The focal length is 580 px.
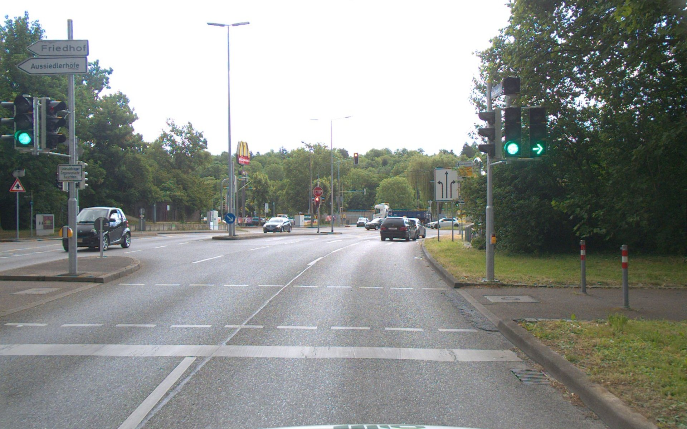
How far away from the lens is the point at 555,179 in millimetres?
21364

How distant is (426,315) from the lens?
872 centimetres

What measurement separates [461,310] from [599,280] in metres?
4.74

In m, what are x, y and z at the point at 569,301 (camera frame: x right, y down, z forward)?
(3.68, 1.45, 9.65)

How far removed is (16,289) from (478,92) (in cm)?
1563

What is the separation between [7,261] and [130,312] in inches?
435

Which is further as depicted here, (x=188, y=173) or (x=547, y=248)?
(x=188, y=173)

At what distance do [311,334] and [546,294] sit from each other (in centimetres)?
528

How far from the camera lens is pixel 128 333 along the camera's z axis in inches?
282

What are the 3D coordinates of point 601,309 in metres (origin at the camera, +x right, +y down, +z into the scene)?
(3.88, 1.45, 8.89)

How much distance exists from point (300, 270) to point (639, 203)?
12467 mm

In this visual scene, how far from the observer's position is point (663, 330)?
6.69 m

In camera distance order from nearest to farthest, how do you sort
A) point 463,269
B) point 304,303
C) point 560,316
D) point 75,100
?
point 560,316 → point 304,303 → point 463,269 → point 75,100

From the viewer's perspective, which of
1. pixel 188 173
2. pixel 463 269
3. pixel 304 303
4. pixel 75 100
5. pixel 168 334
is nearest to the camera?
pixel 168 334

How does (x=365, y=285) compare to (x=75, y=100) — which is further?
(x=75, y=100)

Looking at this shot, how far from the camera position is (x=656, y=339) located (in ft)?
20.3

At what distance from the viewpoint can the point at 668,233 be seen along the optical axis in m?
17.3

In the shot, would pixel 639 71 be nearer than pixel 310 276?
No

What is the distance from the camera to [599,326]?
6.87 m

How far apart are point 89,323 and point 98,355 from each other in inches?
75.9

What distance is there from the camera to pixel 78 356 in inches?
237

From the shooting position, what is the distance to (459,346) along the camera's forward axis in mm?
6648

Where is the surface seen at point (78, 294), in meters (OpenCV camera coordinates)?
(-4.78, 1.40, 10.21)
